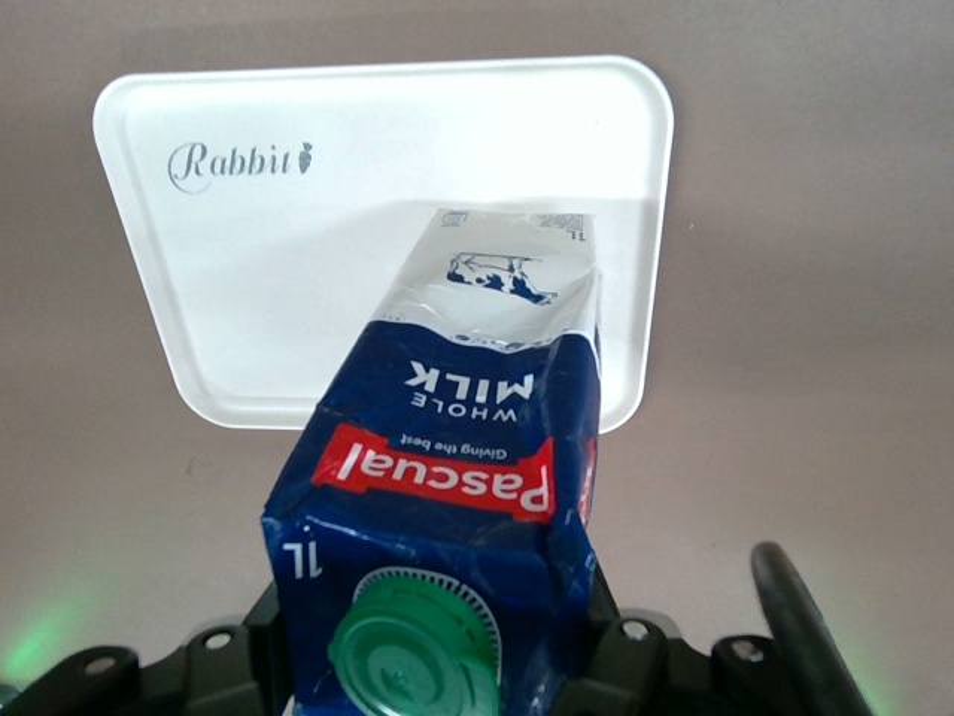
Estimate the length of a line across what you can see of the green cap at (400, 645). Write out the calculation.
Physical size: about 3.2 cm
Opposite edges: (330, 645), (494, 645)
Apparent size = 494 - 330 = 164 px
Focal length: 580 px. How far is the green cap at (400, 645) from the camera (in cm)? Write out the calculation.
Distance from the camera = focal length * physical size / apparent size = 580 * 3.2 / 164 = 11.3 cm
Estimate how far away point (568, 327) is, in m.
0.174
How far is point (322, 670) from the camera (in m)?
0.121
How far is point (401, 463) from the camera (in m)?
0.124
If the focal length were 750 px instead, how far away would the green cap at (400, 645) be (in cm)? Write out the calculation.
Distance from the camera = focal length * physical size / apparent size = 750 * 3.2 / 164 = 14.6 cm
